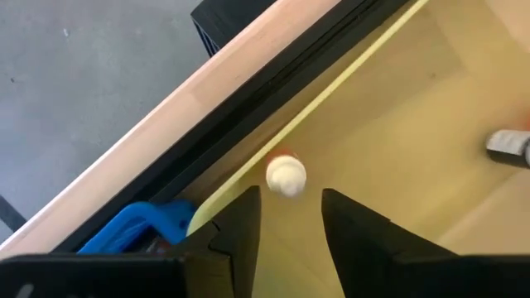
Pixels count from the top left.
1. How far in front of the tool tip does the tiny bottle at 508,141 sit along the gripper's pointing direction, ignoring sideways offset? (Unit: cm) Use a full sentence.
Moving straight along its axis, the tool tip reaches the level of the tiny bottle at 508,141 after 3.6 centimetres.
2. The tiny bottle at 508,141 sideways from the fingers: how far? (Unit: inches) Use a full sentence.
For the fingers to line up with the tiny bottle at 508,141, the hand should shift 4.6 inches to the right.
